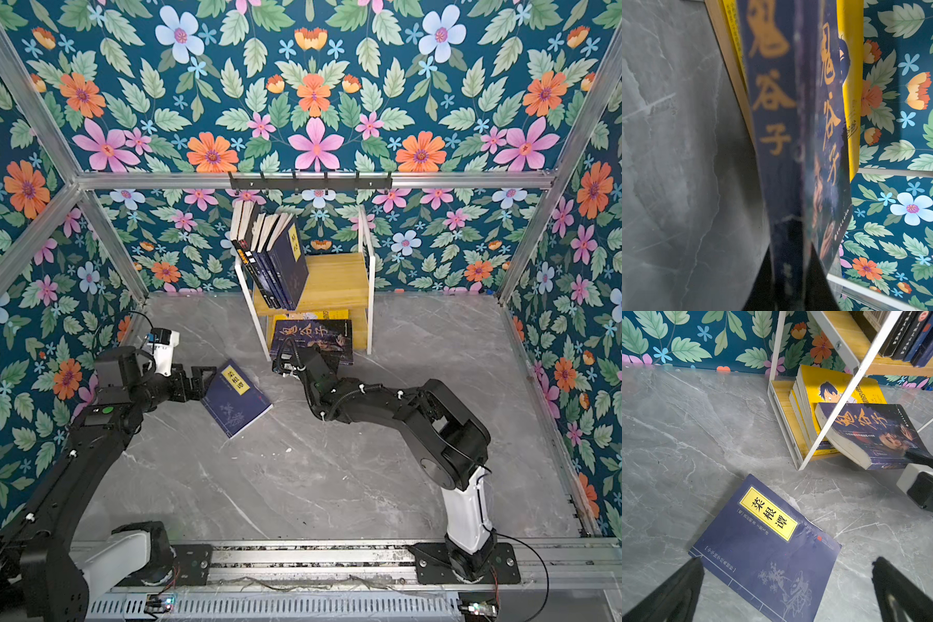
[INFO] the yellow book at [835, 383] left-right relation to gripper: Right
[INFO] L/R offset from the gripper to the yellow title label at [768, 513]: 1.1 inches left
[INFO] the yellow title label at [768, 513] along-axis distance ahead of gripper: 5.9 inches
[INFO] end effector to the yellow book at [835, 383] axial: 12.9 inches
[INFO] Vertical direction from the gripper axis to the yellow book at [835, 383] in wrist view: Up
